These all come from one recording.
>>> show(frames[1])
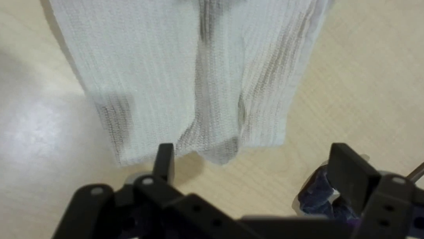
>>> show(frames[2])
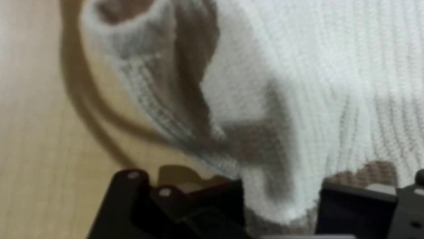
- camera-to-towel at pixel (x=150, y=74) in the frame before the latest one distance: 23.5 cm
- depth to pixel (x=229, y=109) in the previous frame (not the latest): 25.6 cm
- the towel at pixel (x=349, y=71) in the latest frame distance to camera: 15.8 cm
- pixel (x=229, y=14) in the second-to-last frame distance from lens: 22.6 cm
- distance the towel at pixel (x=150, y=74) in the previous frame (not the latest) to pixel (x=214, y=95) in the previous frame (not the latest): 5.7 cm
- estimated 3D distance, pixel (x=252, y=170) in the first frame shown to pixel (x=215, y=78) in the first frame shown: 12.9 cm
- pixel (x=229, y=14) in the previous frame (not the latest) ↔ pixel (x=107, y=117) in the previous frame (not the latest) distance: 13.1 cm
